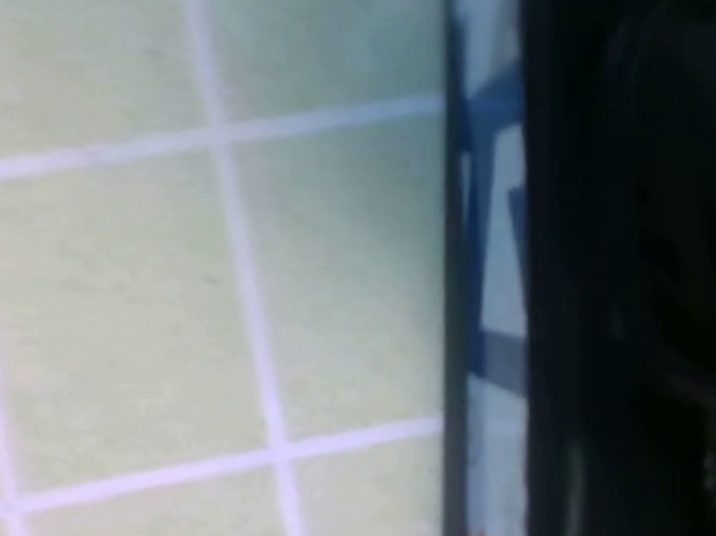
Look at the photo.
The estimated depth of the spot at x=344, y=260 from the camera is 6 inches.
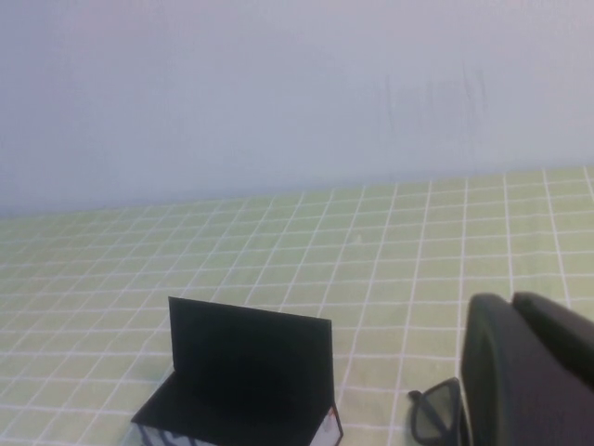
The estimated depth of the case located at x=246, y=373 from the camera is 19 inches.
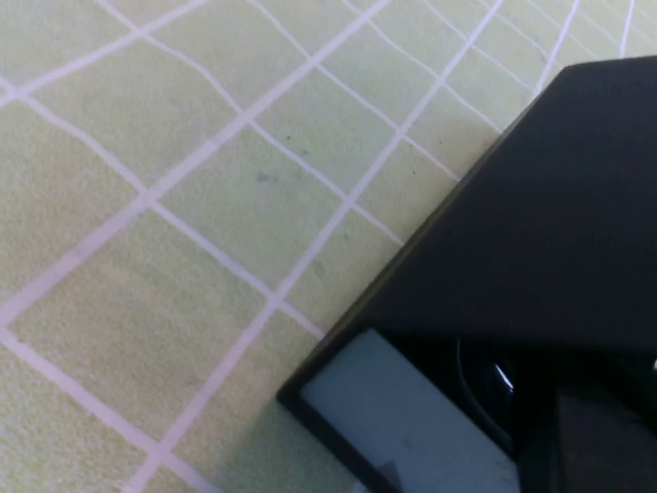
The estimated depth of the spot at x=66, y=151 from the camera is 6 inches.
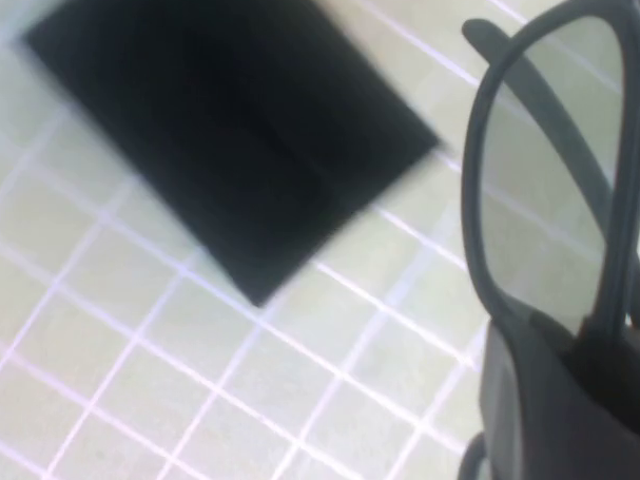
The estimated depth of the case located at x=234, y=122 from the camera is 12 inches.
